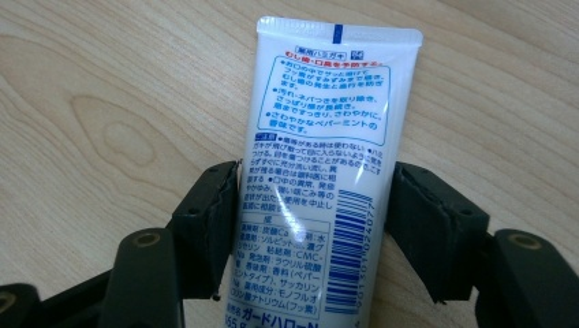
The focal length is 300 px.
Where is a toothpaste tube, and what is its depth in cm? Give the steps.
Location: (321, 170)
Edge pixels: (242, 169), (390, 186)
Size in the image = √((390 - 242)² + (186 - 169)²) = 149 px
Physical size ≈ 4.1 cm
Depth = focal length × physical size / size in the image = 300 × 4.1 / 149 = 8.3 cm
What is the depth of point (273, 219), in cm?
8.7
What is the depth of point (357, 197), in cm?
8.9
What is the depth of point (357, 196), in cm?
8.9
